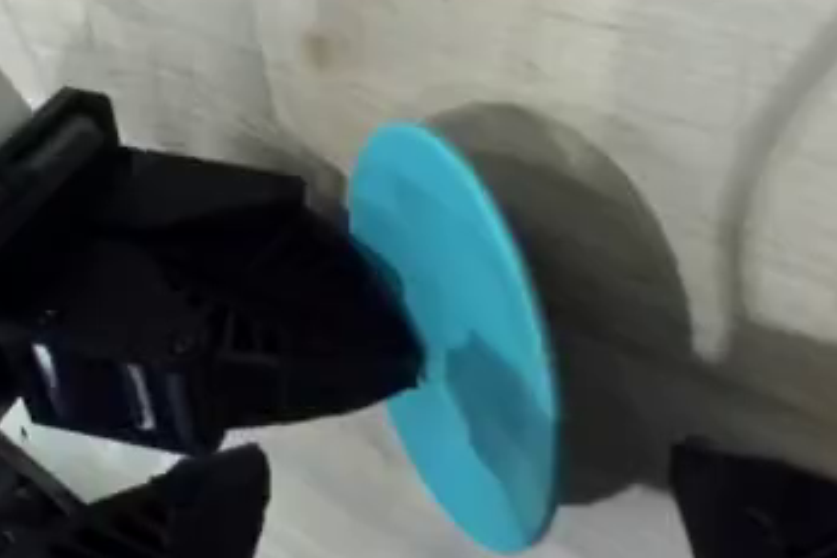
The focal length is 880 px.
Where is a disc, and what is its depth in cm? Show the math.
Position in the image: (455, 333)
Edge pixels: (414, 124), (507, 552)
Size in the image = sqrt((507 - 414)^2 + (552 - 124)^2) = 438 px
Physical size ≈ 10.9 cm
Distance = focal length * physical size / size in the image = 880 * 10.9 / 438 = 21.9 cm
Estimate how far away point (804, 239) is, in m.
0.184
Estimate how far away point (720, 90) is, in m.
0.184
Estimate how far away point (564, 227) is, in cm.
22.2
